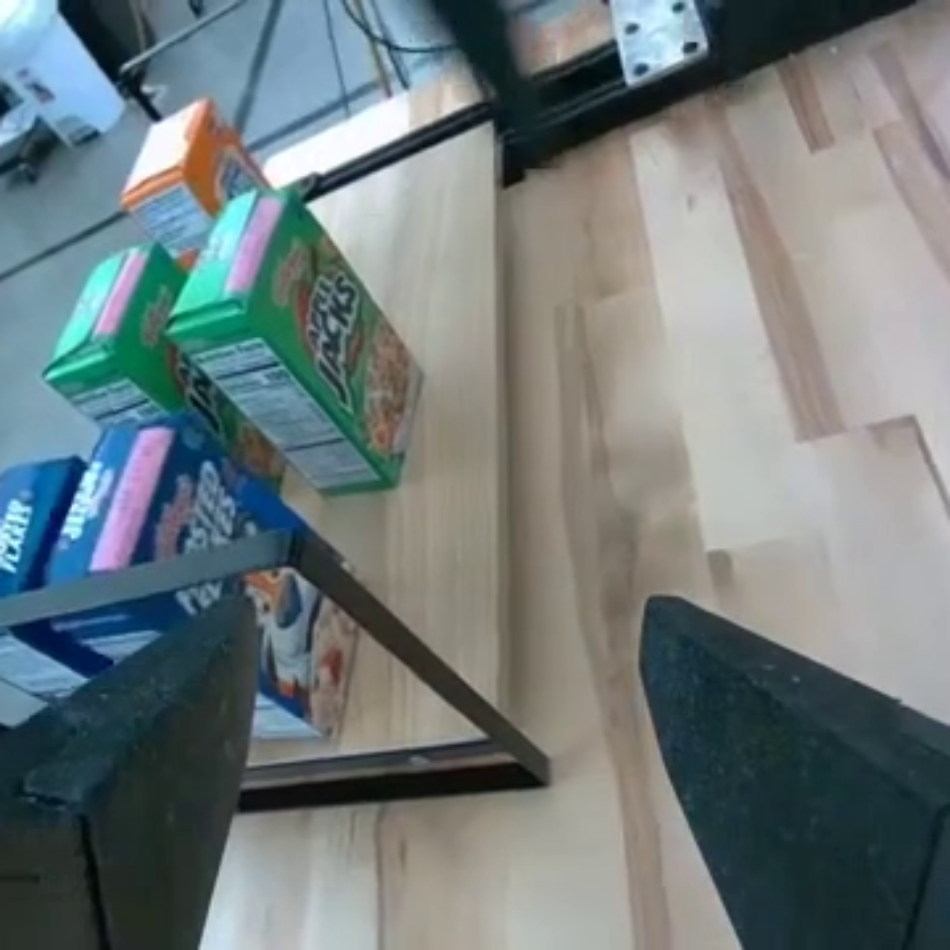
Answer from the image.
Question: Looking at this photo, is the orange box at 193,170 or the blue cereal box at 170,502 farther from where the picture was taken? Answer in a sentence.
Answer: Measured from the camera, the farther of the orange box at 193,170 and the blue cereal box at 170,502 is the orange box.

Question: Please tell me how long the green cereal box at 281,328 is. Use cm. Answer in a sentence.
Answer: Tip to tip, the green cereal box at 281,328 measures about 12.8cm.

